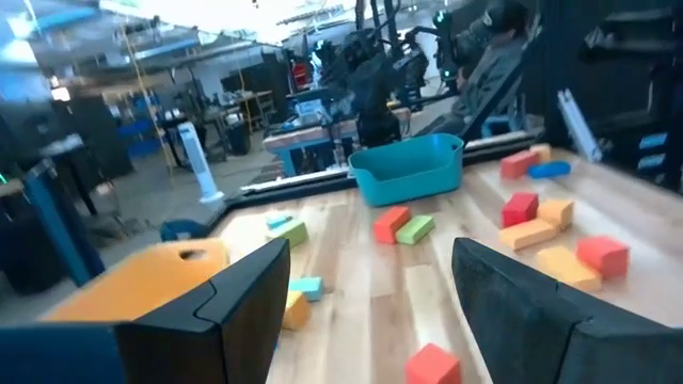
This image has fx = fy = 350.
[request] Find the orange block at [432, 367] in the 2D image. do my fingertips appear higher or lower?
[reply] higher
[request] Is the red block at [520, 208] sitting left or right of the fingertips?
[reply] right
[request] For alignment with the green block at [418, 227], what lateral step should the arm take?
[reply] right: 3.7 inches
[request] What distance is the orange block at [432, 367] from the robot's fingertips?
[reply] 7.4 inches
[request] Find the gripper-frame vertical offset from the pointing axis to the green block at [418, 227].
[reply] down: 6.1 inches
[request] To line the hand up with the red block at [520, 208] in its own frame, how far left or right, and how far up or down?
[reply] right: 8.6 inches / down: 4.5 inches
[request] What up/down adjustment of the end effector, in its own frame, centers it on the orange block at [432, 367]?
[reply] down: 5.9 inches
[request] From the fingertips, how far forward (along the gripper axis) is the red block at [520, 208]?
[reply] 12.6 inches
